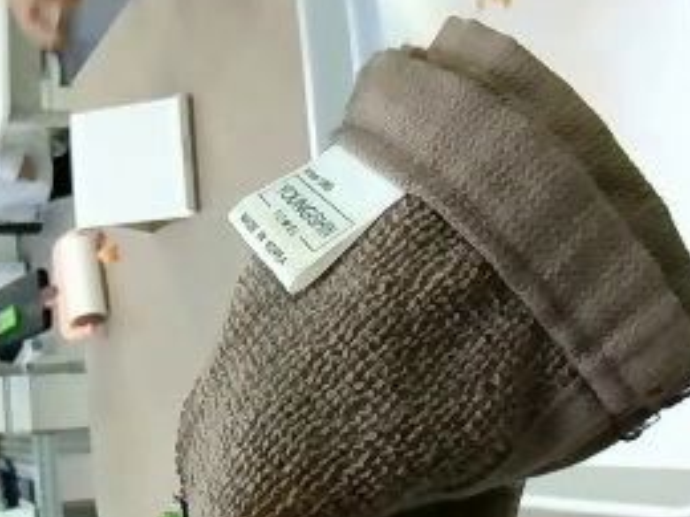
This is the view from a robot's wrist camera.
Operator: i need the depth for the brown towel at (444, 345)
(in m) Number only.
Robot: 0.121
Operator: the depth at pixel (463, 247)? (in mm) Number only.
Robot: 123
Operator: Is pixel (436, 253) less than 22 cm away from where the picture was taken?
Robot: Yes
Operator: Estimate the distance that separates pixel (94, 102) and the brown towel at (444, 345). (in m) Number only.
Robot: 1.087
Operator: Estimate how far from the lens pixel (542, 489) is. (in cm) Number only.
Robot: 40.2
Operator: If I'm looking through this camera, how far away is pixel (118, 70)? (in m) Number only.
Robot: 1.037
